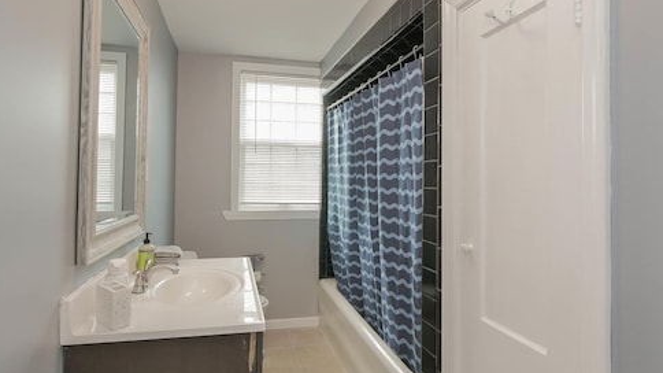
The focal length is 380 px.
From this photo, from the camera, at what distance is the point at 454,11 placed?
4.61 ft

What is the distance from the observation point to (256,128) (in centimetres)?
333

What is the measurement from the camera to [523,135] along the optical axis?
1120mm

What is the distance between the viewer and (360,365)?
94.8 inches

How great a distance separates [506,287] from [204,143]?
8.74 ft

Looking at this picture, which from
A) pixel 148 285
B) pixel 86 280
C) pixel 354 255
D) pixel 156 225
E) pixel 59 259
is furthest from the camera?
pixel 354 255

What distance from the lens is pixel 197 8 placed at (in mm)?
2365

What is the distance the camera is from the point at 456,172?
55.4 inches

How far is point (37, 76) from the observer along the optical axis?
2.80 ft

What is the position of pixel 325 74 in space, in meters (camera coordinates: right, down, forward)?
(-0.06, -0.98, 3.26)

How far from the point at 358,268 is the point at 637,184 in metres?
2.15

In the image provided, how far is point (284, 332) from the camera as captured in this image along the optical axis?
3311 mm

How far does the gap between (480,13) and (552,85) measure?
43cm

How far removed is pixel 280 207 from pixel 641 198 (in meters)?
2.82

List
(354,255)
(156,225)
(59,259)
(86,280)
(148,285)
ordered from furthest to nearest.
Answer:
(354,255), (156,225), (148,285), (86,280), (59,259)

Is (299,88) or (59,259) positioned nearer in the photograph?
(59,259)

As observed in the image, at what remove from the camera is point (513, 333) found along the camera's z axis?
1.17 m

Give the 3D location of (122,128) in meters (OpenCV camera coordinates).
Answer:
(-0.90, -0.25, 1.56)

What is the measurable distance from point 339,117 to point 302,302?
169cm

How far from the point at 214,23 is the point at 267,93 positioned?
0.86m

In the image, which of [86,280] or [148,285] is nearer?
[86,280]

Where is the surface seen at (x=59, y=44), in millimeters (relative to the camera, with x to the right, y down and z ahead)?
(-740, -386, 972)

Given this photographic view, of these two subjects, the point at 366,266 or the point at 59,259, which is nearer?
the point at 59,259
